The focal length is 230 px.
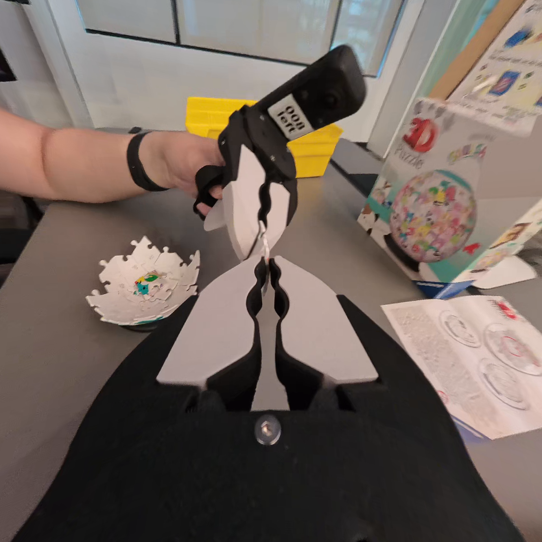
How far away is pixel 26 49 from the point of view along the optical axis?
168.3 centimetres

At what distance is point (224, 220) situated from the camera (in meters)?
0.175

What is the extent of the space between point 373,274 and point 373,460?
32.2 centimetres

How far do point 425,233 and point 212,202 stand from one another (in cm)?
28.4

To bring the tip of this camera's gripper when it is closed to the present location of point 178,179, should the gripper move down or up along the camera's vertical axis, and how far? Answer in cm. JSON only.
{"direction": "up", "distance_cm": 9.6}

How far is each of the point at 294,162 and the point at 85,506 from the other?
25.7 centimetres

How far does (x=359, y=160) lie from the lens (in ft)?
2.190

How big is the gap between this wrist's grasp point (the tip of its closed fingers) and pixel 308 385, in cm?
8.8

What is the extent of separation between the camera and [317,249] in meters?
0.361

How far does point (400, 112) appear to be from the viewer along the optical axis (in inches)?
109.41

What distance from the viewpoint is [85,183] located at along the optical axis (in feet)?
1.042

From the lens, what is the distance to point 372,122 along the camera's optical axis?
311.3cm

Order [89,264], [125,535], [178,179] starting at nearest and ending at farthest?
[125,535] → [178,179] → [89,264]

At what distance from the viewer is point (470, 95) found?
0.334 meters

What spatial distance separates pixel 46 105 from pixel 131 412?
297.1cm

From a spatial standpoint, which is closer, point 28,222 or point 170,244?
point 170,244

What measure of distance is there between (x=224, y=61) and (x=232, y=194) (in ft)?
9.435

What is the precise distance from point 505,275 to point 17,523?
60.6cm

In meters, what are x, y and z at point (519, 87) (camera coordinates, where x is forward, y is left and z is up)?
(0.291, -0.318, 0.236)

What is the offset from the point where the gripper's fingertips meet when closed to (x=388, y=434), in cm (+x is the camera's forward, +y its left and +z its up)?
(-9.6, -2.7, -4.2)

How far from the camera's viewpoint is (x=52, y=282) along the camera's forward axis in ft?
0.843

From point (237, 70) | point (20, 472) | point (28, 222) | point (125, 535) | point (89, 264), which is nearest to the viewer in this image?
point (125, 535)

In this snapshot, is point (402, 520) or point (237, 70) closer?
point (402, 520)

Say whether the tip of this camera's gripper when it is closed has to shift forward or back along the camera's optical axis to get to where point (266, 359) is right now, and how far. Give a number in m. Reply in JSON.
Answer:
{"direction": "forward", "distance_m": 0.084}

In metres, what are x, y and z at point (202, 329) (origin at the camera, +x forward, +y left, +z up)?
(0.080, 0.024, -0.021)

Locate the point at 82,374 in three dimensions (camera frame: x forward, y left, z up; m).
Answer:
(0.199, 0.165, -0.090)

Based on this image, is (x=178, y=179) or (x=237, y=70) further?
(x=237, y=70)
